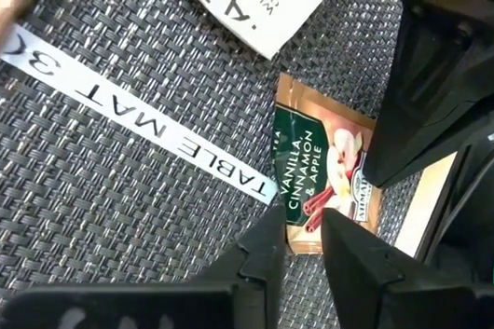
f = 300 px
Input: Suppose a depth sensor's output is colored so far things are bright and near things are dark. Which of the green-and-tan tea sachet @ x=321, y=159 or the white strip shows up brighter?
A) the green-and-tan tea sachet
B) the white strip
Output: A
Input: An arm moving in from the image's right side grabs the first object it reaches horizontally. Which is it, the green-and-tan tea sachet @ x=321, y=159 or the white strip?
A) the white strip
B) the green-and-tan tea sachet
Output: B
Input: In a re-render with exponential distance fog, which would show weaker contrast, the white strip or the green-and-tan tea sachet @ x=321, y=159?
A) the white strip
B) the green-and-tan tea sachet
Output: B
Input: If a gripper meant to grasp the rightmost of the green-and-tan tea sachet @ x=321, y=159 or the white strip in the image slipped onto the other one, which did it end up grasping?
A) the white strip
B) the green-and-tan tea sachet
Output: A
